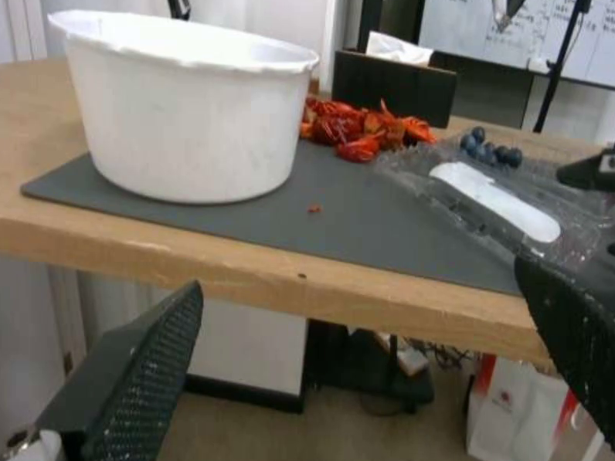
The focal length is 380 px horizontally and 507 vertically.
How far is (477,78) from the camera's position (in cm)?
253.6

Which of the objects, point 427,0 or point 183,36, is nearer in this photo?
point 183,36

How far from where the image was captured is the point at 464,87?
2569 mm

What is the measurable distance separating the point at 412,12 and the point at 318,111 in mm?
2305

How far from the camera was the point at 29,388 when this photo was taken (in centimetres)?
97.5

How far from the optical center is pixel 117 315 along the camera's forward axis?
1.155 meters

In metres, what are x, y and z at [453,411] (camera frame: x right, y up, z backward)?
(0.500, -0.462, -1.229)

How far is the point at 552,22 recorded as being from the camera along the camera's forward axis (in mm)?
2245

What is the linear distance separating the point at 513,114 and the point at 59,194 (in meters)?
2.858

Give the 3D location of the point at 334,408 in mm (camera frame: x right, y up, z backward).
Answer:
(92, -432, -1195)

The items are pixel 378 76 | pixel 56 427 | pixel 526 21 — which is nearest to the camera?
pixel 56 427

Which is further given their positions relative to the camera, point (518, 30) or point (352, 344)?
point (518, 30)

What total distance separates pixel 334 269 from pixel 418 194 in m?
0.174

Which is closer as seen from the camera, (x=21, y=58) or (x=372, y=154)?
(x=372, y=154)

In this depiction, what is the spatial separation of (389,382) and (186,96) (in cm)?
109.2

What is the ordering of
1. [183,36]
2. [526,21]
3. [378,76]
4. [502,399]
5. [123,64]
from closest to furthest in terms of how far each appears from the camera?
1. [123,64]
2. [183,36]
3. [378,76]
4. [502,399]
5. [526,21]

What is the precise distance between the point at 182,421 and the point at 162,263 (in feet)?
3.148

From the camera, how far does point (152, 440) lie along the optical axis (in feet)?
0.296

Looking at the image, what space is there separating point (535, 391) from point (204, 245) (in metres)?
1.031

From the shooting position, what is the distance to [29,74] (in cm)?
63.5

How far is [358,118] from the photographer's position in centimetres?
55.4

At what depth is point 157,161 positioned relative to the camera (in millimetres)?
309

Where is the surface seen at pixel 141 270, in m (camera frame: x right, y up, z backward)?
(-0.125, -0.023, -0.287)
